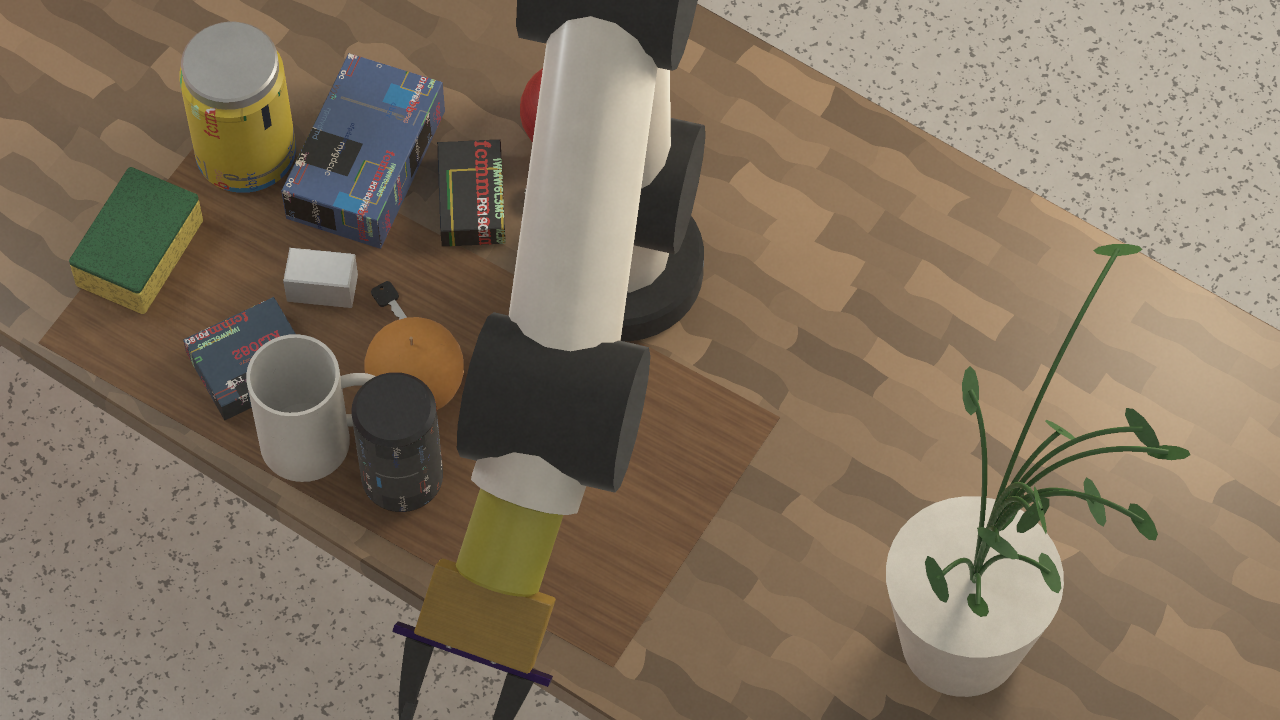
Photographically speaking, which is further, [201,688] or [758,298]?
[201,688]

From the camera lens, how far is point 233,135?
284.5 centimetres

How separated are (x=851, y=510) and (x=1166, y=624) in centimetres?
26.6

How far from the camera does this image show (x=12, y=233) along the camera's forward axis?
291.2 cm

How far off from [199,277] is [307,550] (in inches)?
26.83

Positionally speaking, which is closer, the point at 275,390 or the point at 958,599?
the point at 958,599

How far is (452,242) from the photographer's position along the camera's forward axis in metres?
2.900

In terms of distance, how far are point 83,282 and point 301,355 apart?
23.1cm

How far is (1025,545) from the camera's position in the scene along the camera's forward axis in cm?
264.0

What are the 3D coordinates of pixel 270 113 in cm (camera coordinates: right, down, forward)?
(-30.3, -20.2, 284.2)

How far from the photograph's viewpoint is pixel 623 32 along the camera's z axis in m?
2.451

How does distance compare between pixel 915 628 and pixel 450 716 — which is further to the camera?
pixel 450 716

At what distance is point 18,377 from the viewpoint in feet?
11.858

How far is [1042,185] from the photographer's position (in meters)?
3.730

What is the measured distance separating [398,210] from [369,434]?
0.984 feet

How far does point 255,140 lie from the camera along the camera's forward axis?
2859 millimetres

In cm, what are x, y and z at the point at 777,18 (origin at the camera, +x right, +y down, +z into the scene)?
(15.2, -37.8, 383.4)
